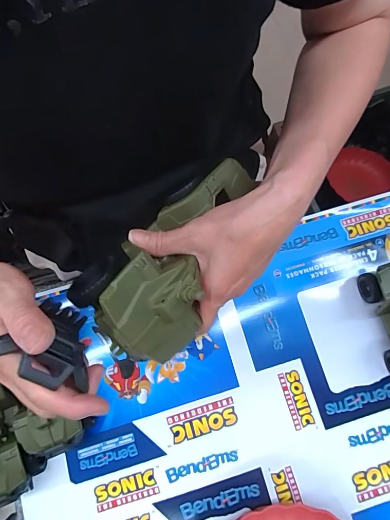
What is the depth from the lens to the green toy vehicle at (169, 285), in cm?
26.3
